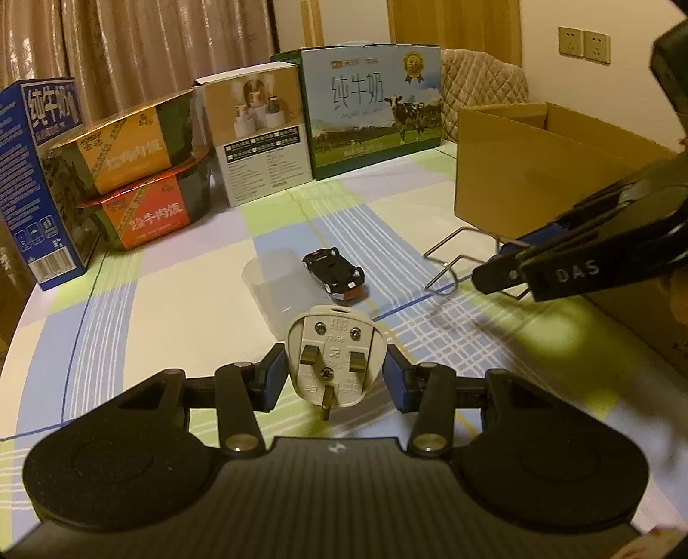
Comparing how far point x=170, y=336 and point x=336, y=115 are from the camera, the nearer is point x=170, y=336.
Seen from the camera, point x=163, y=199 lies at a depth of 35.2 centimetres.
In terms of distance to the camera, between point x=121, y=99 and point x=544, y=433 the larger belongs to point x=121, y=99.
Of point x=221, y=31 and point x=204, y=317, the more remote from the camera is point x=221, y=31.
